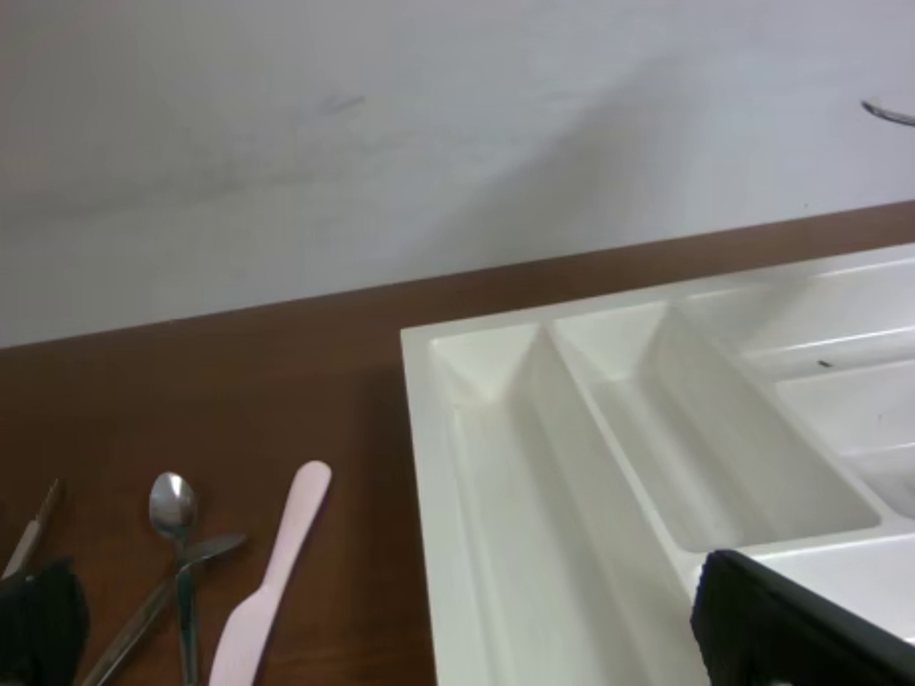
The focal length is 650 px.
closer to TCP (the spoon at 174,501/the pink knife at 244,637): The pink knife
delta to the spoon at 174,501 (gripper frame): 12.6 cm to the left, 16.2 cm down and 22.5 cm forward
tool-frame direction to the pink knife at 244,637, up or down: Down
